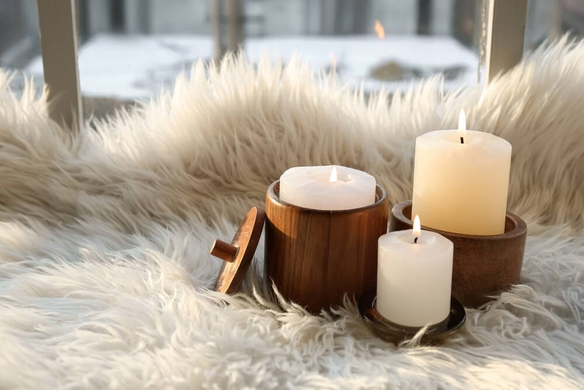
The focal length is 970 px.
**Question:** Quick one: depth of the metal saucer? Measure in centimetres.
**Answer:** 69.3

**Question:** Roughly how far is the metal saucer near (410, 331) from the wooden candle holder near (477, 256) in the actual scene? Measure in centimetres.
**Answer:** 8.5

**Question:** Report the depth value at the wooden candle holder near (477, 256). Measure in centimetres.
**Answer:** 73.2

**Question:** So how far away from us is the wooden lid in this picture? Measure in centimetres.
**Answer:** 74.1

